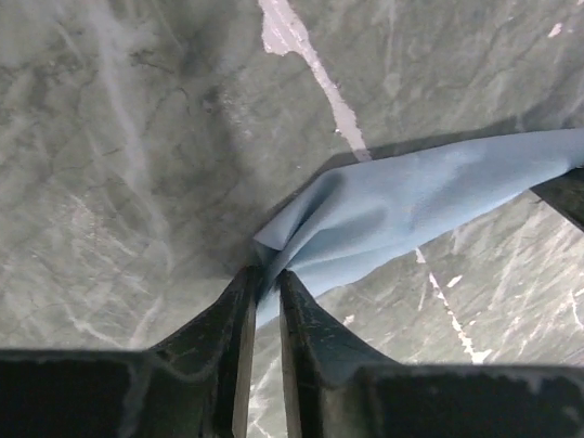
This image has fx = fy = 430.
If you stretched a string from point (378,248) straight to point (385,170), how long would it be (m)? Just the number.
0.034
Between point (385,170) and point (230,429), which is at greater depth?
point (385,170)
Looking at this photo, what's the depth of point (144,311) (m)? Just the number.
0.145
